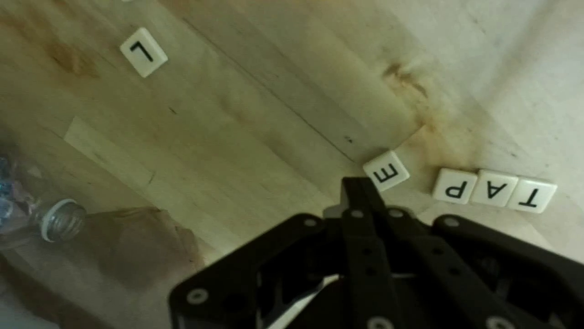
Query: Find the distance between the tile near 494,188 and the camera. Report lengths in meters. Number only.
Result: 0.176
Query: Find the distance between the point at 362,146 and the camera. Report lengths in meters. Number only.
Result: 0.182
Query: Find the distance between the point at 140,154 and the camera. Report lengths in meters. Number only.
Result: 0.212
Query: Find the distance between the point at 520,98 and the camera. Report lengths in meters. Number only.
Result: 0.155
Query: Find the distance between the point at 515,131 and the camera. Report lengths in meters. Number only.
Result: 0.163
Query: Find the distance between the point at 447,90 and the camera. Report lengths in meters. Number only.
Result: 0.160
